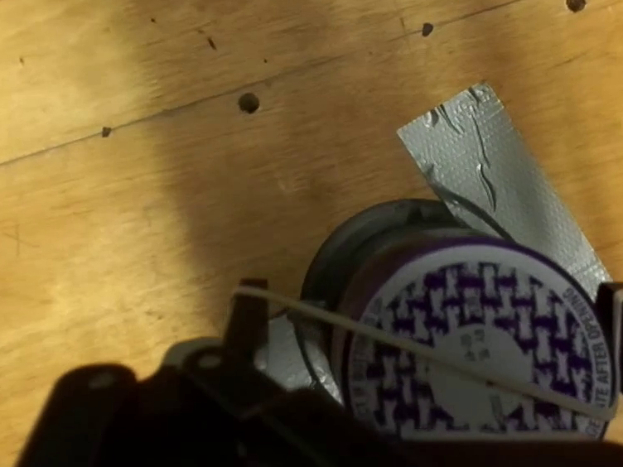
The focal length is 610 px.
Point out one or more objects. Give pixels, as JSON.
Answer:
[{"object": "thin pale rubber band", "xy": [408, 345]}]

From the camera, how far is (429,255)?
148 mm

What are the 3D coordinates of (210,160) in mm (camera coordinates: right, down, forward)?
(-47, -34, 283)

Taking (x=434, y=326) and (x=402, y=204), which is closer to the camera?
(x=434, y=326)

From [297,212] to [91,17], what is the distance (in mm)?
134

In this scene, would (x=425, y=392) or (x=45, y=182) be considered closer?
(x=425, y=392)

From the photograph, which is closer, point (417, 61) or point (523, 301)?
point (523, 301)

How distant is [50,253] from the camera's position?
0.945 feet

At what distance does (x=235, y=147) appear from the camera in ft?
0.927

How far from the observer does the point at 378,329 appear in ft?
0.481

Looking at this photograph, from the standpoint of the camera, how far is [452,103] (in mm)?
277

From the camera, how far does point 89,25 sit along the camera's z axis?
0.935 feet

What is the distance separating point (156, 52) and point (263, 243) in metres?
0.103

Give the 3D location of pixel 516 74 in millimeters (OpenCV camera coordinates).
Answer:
(94, -73, 275)

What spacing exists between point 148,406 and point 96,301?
190 millimetres

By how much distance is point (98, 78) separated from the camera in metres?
0.285

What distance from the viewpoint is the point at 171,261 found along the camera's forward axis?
0.285 meters

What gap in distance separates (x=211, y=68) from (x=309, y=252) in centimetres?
9.8
